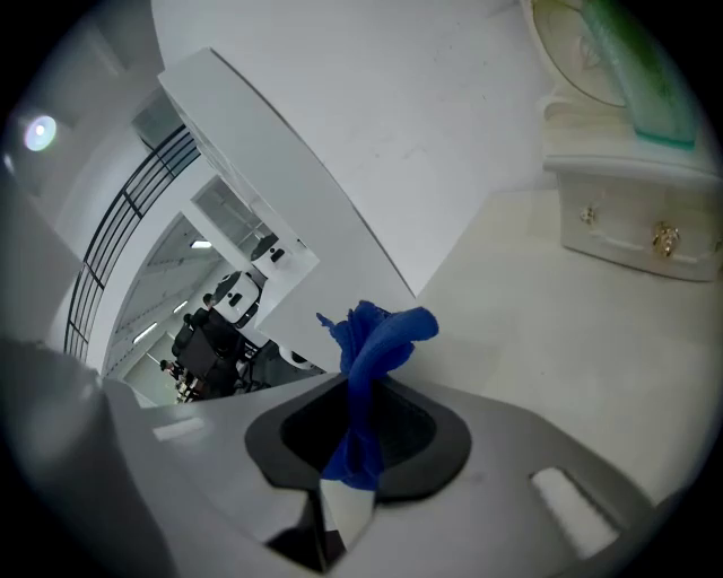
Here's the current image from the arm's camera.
- In three-dimensional space, how far apart are the spot at (296,159) and the blue cloth located at (380,333)? It may not be in the frame, in which case answer 'can't see it'.
- Approx. 67.8 centimeters
